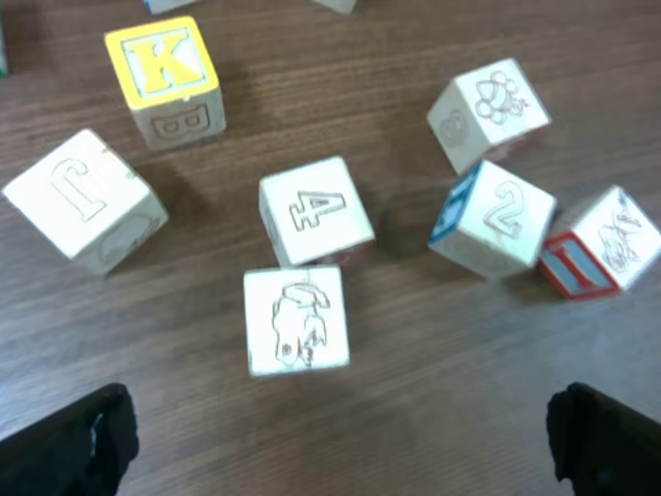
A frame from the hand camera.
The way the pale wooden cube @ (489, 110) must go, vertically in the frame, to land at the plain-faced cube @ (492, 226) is down.
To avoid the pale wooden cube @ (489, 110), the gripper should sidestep left.
